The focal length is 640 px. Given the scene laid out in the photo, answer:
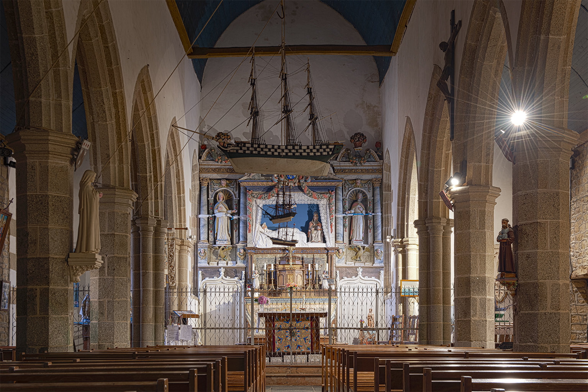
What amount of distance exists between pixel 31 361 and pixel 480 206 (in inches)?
261

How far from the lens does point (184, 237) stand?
17.8 meters

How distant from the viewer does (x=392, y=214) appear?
19.4 metres

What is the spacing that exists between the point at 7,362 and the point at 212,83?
16.2m

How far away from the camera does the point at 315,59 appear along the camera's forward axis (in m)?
21.3

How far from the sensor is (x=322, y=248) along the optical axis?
1978 centimetres

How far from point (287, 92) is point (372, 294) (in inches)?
262

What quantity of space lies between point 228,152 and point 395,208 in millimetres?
6923

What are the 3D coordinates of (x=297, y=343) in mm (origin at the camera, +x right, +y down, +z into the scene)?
(67, 3215, 14039)

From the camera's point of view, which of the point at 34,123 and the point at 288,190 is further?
the point at 288,190

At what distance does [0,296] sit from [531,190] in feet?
29.0

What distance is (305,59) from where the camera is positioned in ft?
69.5

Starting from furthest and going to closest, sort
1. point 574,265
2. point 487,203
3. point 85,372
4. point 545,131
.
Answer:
point 574,265 > point 487,203 > point 545,131 > point 85,372

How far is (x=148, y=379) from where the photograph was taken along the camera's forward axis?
363 centimetres

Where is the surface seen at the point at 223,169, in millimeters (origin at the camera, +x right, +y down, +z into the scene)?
(-2204, -825, 20219)

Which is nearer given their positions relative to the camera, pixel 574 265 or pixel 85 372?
pixel 85 372

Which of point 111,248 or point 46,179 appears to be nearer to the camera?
point 46,179

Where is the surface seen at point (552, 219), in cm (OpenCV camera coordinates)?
(271, 25, 676)

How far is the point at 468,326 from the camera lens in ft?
31.7

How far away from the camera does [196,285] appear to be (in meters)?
19.5

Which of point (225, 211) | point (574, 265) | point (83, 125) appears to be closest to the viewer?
point (574, 265)

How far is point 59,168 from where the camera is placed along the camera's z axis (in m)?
7.39

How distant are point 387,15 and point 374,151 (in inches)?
184
